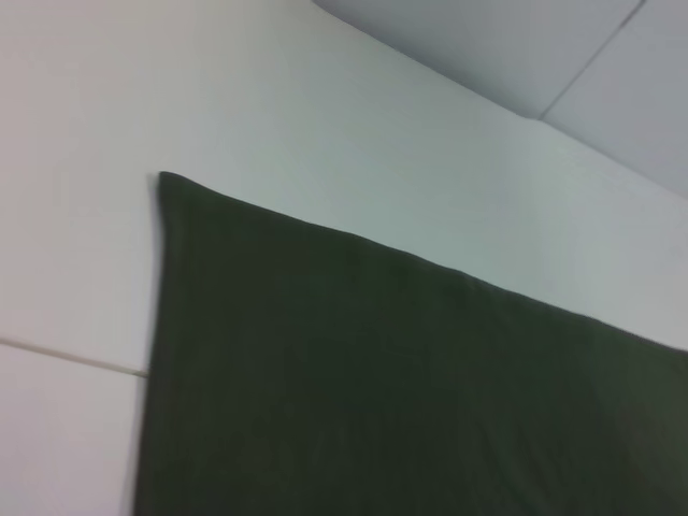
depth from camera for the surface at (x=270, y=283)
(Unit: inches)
15.4in

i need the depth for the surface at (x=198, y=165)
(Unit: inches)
17.2in

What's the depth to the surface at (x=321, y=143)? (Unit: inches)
21.5in

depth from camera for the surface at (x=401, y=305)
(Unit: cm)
44.2cm

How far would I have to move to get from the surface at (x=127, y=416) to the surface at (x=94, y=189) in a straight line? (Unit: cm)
14.5cm

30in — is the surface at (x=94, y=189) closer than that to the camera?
Yes

